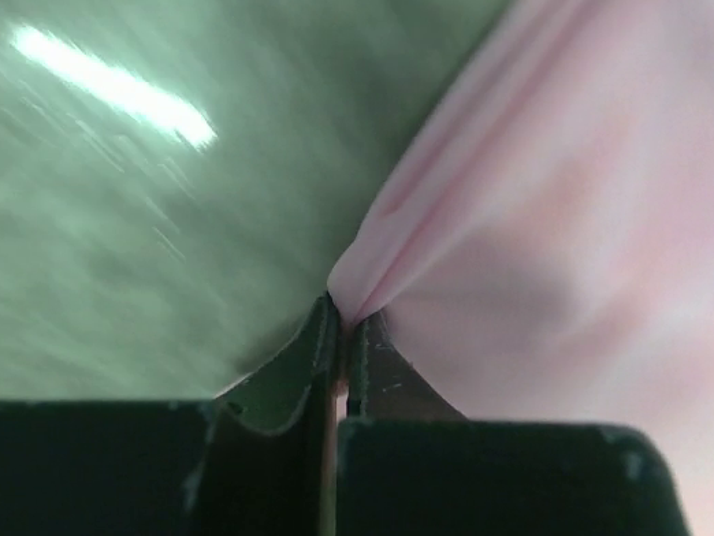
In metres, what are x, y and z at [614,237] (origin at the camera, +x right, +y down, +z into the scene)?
(0.074, -0.009, 0.151)

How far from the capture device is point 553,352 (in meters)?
0.17

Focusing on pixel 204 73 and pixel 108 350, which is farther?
pixel 108 350

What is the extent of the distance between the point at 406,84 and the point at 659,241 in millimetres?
87

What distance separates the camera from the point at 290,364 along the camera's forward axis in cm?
9.8

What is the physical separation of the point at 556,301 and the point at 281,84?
10.1 centimetres

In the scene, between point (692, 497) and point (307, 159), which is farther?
point (692, 497)

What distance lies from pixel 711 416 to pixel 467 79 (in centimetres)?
15.5

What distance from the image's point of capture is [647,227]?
0.495 ft

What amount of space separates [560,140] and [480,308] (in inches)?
2.10

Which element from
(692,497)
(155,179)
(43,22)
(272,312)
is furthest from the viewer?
(692,497)

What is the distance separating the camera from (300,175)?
0.15 m

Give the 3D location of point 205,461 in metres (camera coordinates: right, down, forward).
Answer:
(-0.010, 0.013, 0.037)

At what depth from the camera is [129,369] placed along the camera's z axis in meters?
0.18

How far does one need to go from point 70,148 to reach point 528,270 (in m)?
0.13

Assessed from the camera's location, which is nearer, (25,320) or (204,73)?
(204,73)

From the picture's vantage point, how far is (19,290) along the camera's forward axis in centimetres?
16.3

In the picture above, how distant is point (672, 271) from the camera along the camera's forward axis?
15.9 centimetres

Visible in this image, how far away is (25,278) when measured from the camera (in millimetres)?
161

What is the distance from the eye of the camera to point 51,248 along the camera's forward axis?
15.7 cm

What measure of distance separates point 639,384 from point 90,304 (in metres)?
0.18

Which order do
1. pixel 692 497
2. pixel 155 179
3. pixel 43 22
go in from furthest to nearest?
pixel 692 497 → pixel 155 179 → pixel 43 22

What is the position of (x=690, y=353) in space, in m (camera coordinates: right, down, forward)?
(0.112, 0.029, 0.176)
